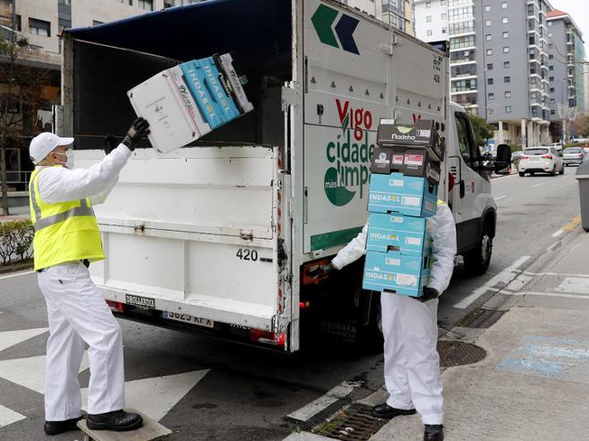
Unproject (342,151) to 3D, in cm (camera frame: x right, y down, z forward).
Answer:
(38, -54, 488)

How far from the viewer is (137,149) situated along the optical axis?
5016 millimetres

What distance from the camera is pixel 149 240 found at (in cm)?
489

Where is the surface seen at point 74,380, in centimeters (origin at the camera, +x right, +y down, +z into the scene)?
(-147, 107, 411)

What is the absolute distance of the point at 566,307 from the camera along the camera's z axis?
7211 mm

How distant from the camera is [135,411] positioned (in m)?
3.90

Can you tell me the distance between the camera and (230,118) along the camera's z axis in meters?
4.32

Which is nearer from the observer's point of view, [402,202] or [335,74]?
[402,202]

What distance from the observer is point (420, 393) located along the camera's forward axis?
12.8ft

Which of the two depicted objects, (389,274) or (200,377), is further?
(200,377)

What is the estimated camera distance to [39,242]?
397 centimetres

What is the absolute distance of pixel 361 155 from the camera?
17.1 feet

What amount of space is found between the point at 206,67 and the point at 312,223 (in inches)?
51.5

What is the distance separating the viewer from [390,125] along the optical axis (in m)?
3.91

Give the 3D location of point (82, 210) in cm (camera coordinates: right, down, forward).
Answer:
(-137, -6, 399)

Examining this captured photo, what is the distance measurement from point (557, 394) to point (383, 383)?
4.15 feet

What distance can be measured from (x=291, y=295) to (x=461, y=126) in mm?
4365

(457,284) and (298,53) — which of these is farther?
(457,284)

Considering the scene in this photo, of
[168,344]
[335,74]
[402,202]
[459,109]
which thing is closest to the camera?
[402,202]

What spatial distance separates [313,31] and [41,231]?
2.30m

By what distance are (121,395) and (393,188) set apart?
2108 mm

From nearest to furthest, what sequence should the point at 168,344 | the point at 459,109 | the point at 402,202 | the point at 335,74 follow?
the point at 402,202, the point at 335,74, the point at 168,344, the point at 459,109

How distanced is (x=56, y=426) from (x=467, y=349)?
3.54m
